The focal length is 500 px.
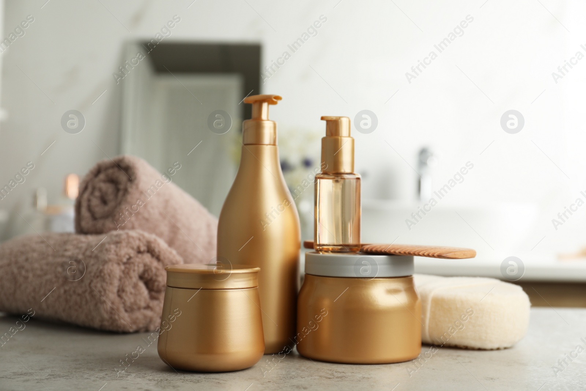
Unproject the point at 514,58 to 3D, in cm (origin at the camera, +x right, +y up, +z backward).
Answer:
(85, 52, -191)

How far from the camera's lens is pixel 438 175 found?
189 cm

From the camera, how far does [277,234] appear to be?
1.48 ft

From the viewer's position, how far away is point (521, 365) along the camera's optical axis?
435 millimetres

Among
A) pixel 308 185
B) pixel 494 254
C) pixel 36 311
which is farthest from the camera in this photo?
pixel 308 185

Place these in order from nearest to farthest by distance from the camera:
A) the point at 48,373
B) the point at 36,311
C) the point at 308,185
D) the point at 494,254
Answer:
the point at 48,373 < the point at 36,311 < the point at 494,254 < the point at 308,185

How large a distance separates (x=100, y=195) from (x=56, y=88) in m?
1.63

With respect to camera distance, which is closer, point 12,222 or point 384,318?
point 384,318

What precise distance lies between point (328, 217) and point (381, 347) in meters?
0.12

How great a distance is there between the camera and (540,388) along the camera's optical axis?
0.35 metres

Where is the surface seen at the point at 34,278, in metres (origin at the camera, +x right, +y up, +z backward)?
(-0.31, -0.10, -0.59)

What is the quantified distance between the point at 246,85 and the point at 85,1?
0.77 metres

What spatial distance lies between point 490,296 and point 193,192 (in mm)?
1475

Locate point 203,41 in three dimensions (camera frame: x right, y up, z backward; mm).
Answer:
(-348, 595, -1923)

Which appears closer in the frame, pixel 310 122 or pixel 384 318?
pixel 384 318

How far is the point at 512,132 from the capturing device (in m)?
1.88

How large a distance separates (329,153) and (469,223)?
1.10m

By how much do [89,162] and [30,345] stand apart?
1603 millimetres

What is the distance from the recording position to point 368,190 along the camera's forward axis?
191cm

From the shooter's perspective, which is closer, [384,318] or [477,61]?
[384,318]

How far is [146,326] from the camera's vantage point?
565mm

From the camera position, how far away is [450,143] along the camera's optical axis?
1.90 metres

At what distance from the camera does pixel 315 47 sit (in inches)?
76.7
